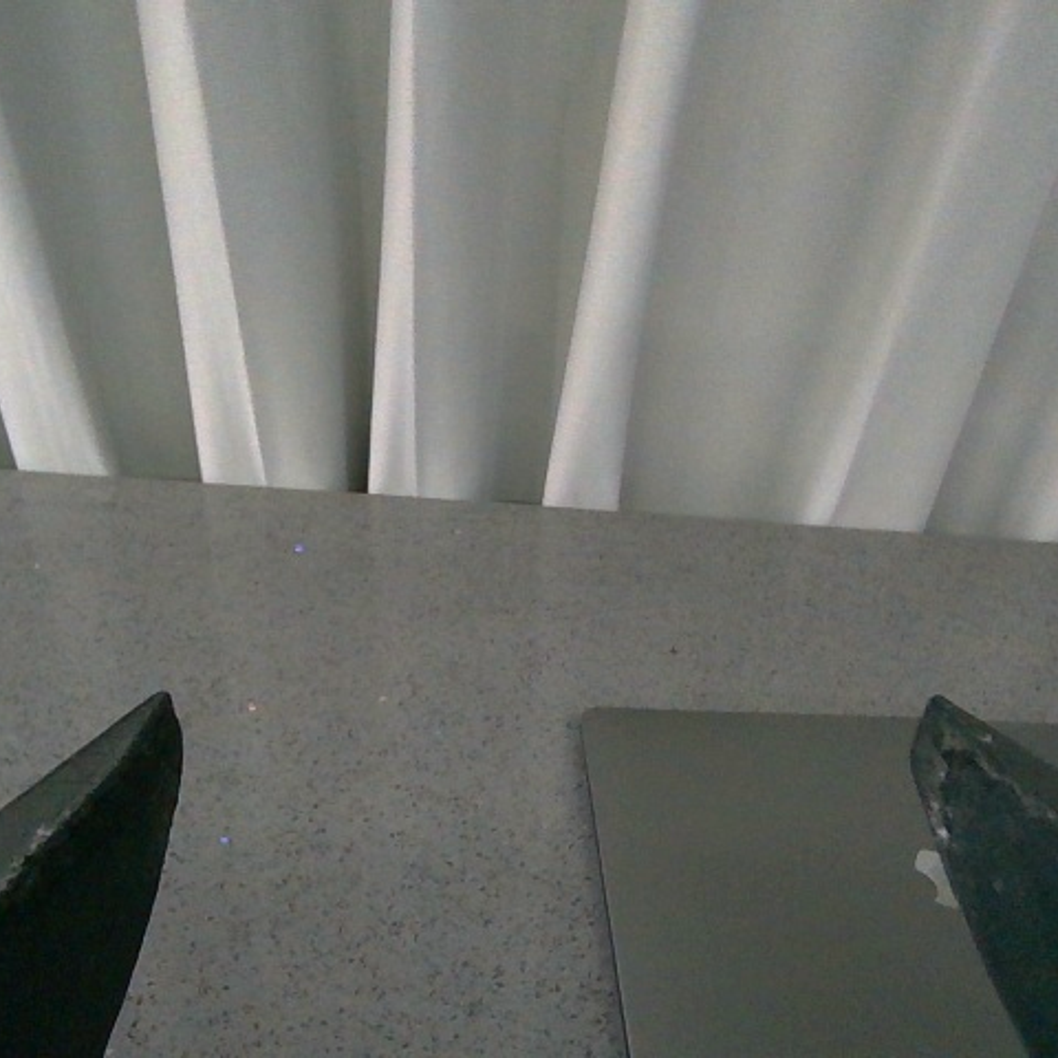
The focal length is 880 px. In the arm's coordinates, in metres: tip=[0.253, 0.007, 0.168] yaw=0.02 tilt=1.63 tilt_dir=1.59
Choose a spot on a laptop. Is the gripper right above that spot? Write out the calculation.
Laptop: at (792, 882)
Going straight down, the gripper lands: below the image
Gap right in the image ≈ 0.144 m
Gap up in the image ≈ 0.189 m
Image right, in the arm's axes = (cos(yaw), sin(yaw)) = (cos(0.02), sin(0.02)) = (1.000, 0.020)
Image up, in the arm's axes = (-sin(yaw), cos(yaw)) = (-0.020, 1.000)
Move = gap right · image right + gap up · image up = 0.144 · (1.000, 0.020) + 0.189 · (-0.020, 1.000) = (0.140, 0.192) m
Goal = tip + move = (0.253, 0.007) + (0.140, 0.192) = (0.393, 0.199) m
Length of the move = √(0.140² + 0.192²) = 0.238 m
Lined up (within 0.02 m)? 0.238 ≥ 0.02, so no
